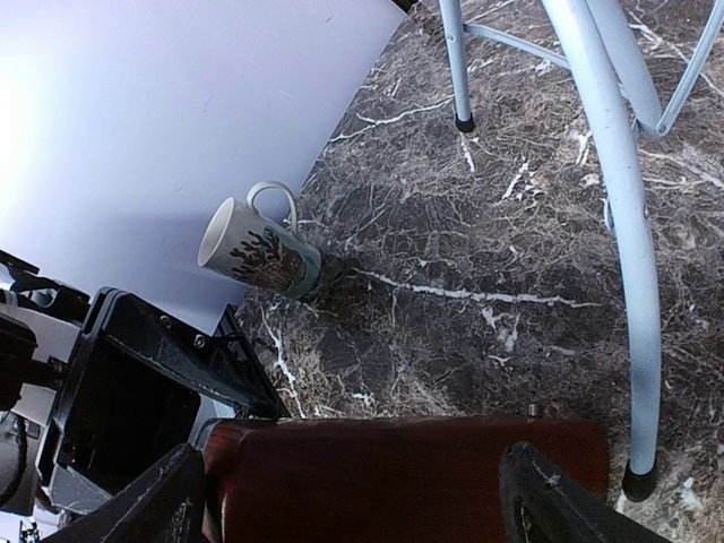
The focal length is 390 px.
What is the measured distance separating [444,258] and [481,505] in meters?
0.247

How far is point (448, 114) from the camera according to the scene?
1.369ft

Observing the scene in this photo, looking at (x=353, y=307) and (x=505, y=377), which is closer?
(x=505, y=377)

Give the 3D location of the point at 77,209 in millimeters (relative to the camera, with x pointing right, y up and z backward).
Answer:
(-456, 105, -530)

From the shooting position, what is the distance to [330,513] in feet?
0.302

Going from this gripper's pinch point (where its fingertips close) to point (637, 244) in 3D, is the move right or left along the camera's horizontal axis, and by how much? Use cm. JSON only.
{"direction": "right", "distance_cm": 9.1}

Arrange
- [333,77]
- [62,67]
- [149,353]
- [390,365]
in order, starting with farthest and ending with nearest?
[333,77] > [62,67] > [390,365] > [149,353]

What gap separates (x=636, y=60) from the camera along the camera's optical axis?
143 millimetres

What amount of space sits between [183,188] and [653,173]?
25.33 inches

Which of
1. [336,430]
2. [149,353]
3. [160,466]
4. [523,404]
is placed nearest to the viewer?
[160,466]

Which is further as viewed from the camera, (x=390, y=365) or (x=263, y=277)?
(x=263, y=277)

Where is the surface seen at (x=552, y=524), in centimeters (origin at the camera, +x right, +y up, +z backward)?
(4.4, -5.4, -6.4)

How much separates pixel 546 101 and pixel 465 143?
3.85 inches

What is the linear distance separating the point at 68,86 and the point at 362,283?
22.47 inches

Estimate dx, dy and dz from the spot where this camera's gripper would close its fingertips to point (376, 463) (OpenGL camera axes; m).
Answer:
(0.007, -0.004, -0.011)

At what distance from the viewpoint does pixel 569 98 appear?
0.939ft

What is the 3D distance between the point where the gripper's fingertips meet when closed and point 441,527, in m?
0.043

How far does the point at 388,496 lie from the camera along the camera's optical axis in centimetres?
10.1

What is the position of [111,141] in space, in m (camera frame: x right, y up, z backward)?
(-0.394, 0.215, -0.530)

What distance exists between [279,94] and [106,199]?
0.353m

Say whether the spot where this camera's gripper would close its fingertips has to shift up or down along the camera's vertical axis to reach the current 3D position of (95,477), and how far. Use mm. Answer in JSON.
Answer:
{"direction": "down", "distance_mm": 30}

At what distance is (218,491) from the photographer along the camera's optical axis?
8.7 centimetres

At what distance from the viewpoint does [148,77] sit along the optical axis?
20.76 inches

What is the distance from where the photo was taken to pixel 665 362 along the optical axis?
166mm

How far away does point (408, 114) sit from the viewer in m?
0.483

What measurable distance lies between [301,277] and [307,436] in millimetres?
387
